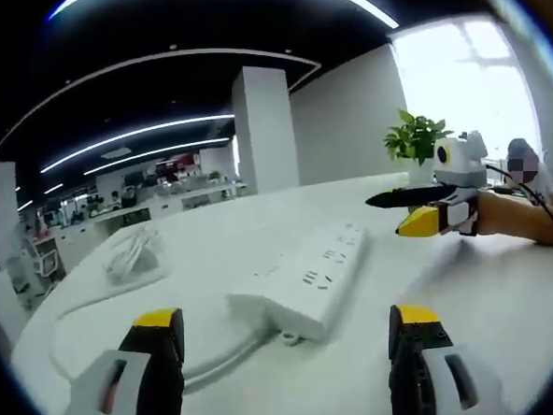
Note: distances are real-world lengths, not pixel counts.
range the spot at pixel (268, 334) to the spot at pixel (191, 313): 3 in.
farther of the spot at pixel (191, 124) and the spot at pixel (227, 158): The spot at pixel (227, 158).
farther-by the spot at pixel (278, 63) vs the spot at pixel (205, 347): 99 in.
